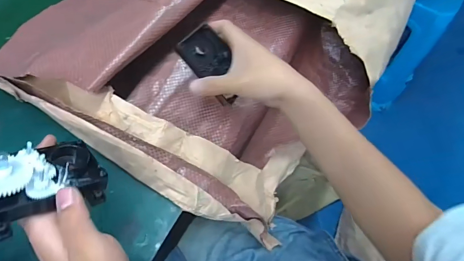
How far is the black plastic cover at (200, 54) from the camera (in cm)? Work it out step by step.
Endpoints: (190, 33), (224, 74)
Physical size ≈ 7.1 cm
Apparent size = sqrt((224 - 190)^2 + (74 - 33)^2) = 53 px
Focal length ≈ 320 px
Distance from the camera = focal length * physical size / apparent size = 320 * 7.1 / 53 = 42.9 cm
